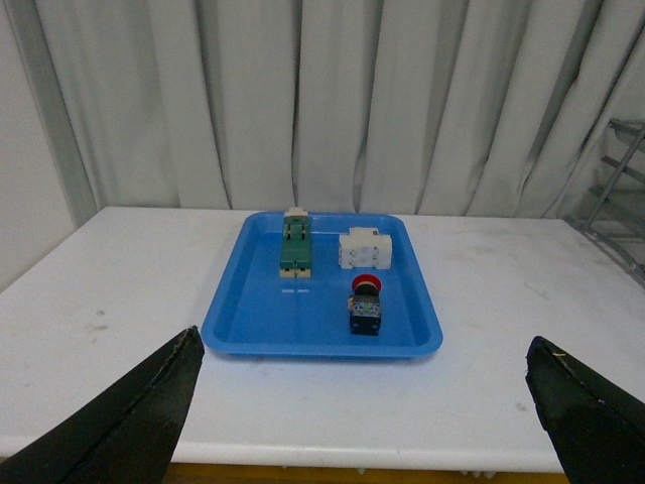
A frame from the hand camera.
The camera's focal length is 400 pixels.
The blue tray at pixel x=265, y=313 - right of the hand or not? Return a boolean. false
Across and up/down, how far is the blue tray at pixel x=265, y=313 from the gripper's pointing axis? left 0.080 meters, down 0.257 meters
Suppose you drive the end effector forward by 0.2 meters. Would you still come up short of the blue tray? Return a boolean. true
